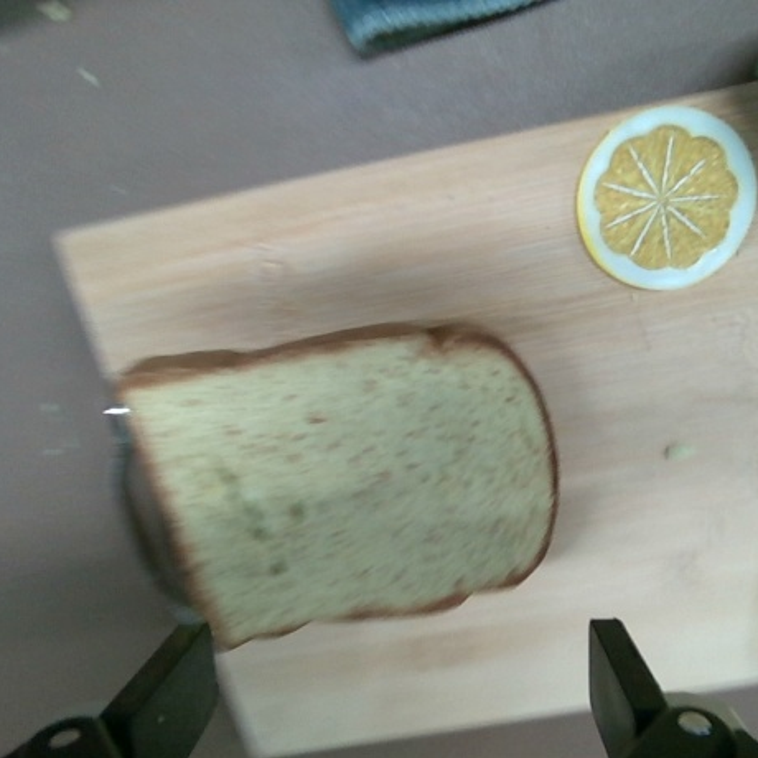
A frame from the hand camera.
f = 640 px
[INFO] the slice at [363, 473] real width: 0.142m
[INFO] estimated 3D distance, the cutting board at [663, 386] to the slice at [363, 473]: 0.114m
